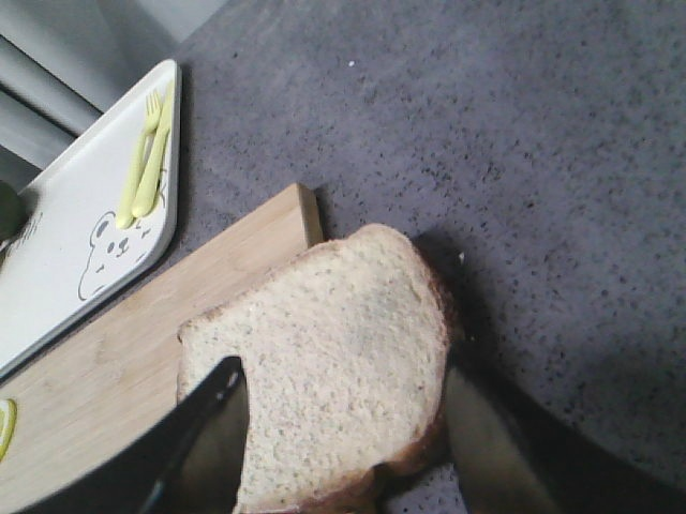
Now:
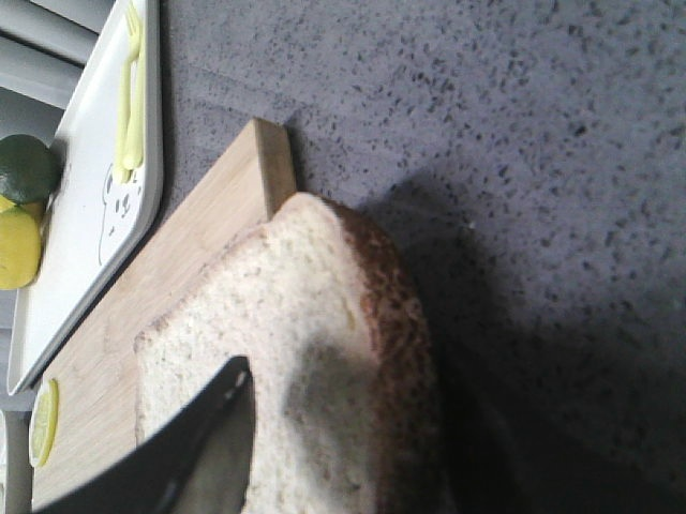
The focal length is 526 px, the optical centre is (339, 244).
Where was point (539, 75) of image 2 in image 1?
[506, 176]
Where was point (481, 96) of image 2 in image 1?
[470, 184]
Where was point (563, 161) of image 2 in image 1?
[520, 220]
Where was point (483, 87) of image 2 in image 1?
[472, 179]
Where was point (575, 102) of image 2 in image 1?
[527, 190]
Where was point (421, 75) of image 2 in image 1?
[428, 169]
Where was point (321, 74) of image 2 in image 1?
[347, 162]
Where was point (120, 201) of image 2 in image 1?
[116, 244]
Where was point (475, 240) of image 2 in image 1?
[464, 263]
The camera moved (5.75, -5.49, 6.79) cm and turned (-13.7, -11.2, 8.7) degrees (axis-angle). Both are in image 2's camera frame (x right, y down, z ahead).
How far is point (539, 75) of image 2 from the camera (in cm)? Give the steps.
Match in image 1: (506, 176)
Lens distortion: small
Without the rotation = (506, 176) rotated by (13.7, 11.2, -8.7) degrees = (621, -9)
Shift in y = -9 - 75 = -84 px
Pixels from centre = -9 - 244 = -253 px
Depth = (focal length × move down - pixels from centre × move ahead) / shift = (526 × (-5.49) - (-253) × 6.79) / (-84) = (-2887.74 - (-1717.87)) / (-84) = -1169.87 / (-84) = 13.9 cm
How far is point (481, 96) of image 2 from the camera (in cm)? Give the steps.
Match in image 1: (470, 184)
Lens distortion: small
Without the rotation = (470, 184) rotated by (13.7, 11.2, -8.7) degrees = (577, 10)
Shift in x = 577 - 481 = 96 px
Pixels from centre = 577 - 339 = 238 px
Depth = (focal length × move right - pixels from centre × move ahead) / shift = (526 × 5.75 - 238 × 6.79) / 96 = (3024.5 - 1616.02) / 96 = 1408.48 / 96 = 14.7 cm
